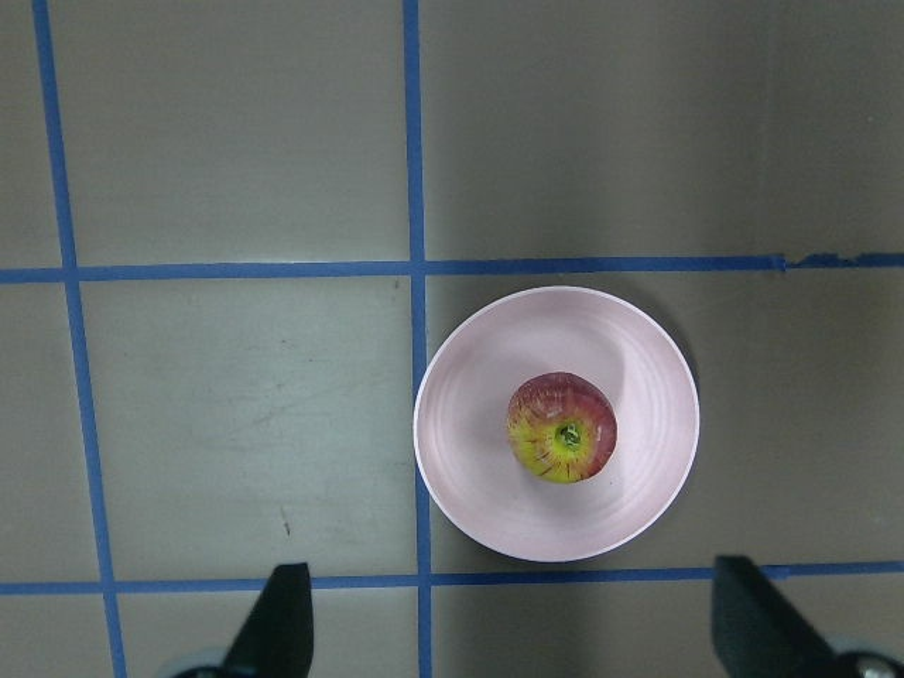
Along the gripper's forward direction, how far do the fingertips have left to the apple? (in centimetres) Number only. 24.6
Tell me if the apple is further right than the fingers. Yep
